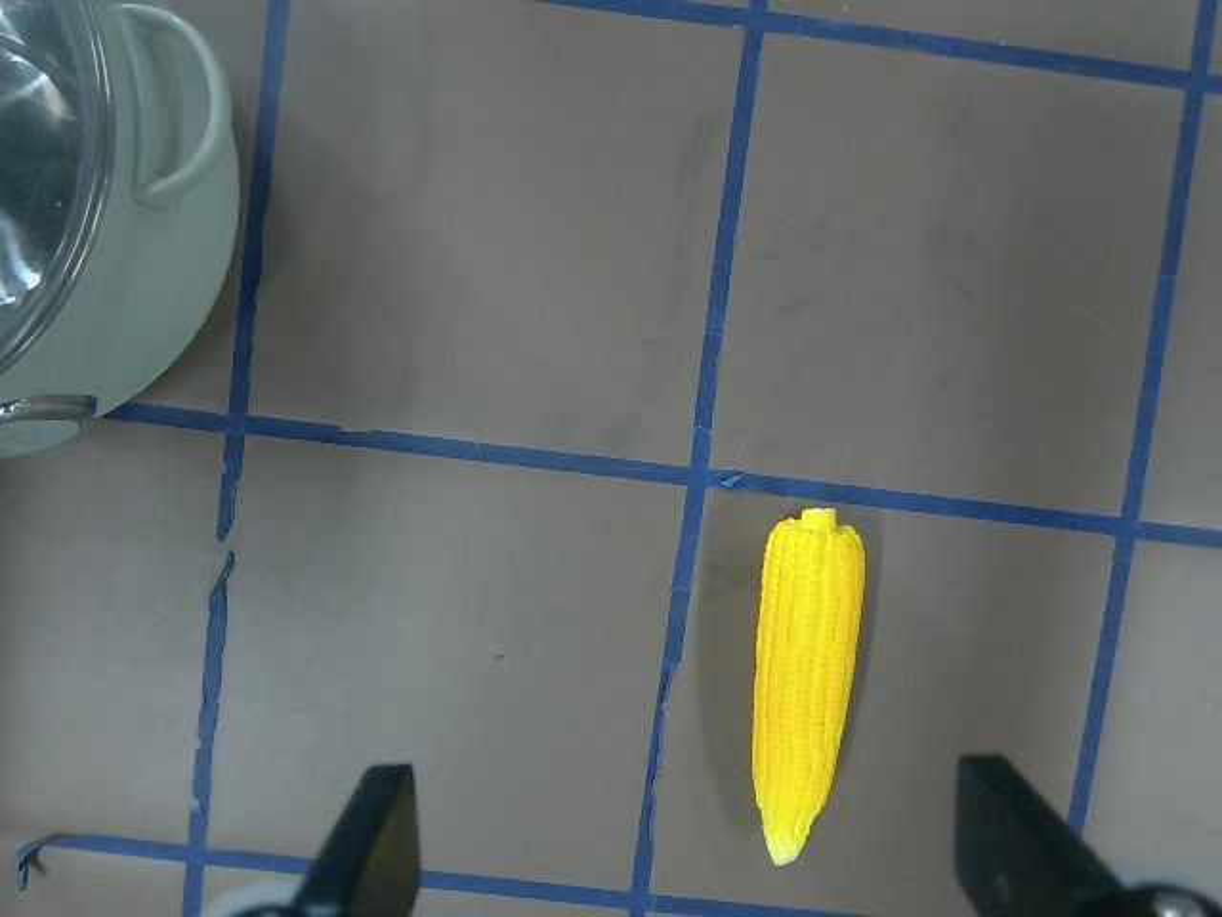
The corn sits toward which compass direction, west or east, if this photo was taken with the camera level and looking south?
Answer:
West.
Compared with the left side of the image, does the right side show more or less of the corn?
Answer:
More.
